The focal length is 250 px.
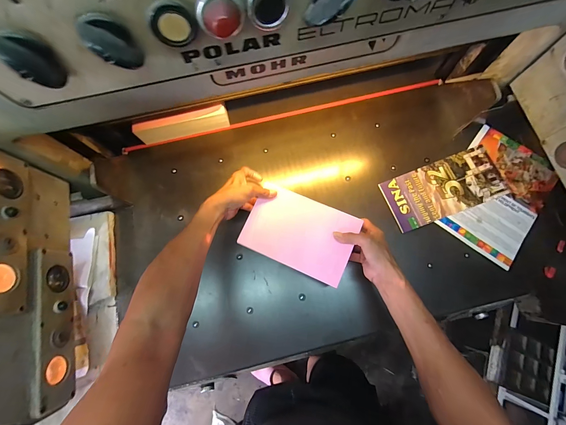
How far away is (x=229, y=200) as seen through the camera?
1.537 ft

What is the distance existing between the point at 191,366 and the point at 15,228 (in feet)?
1.248

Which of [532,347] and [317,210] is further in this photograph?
[532,347]

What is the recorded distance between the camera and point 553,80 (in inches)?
18.45

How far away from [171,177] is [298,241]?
1.164ft

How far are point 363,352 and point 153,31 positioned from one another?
154.5 centimetres

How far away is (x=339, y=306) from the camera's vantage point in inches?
21.48

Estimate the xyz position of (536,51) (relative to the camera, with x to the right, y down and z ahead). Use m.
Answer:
(0.471, -0.299, 0.474)

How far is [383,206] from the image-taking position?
591 mm

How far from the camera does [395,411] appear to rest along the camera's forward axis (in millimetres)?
1185

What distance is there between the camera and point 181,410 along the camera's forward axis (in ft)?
4.261

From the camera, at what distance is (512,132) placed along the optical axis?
2.167 ft

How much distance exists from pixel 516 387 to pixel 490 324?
0.277 meters

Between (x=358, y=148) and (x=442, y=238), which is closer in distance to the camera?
(x=442, y=238)

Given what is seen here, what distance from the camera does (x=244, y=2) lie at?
0.191 metres

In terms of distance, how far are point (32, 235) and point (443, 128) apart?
2.868 feet

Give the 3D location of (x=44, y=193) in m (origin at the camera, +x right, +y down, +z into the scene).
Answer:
(-0.414, -0.033, 0.441)

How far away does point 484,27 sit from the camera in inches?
14.84

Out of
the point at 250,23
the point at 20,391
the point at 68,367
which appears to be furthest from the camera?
the point at 68,367

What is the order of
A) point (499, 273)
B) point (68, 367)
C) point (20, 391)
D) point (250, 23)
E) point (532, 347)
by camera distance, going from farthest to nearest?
1. point (532, 347)
2. point (499, 273)
3. point (68, 367)
4. point (20, 391)
5. point (250, 23)

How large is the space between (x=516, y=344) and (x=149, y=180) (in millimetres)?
1728

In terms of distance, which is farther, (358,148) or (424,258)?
(358,148)

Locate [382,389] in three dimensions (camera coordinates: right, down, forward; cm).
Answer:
(48.6, 86.7, 124.7)
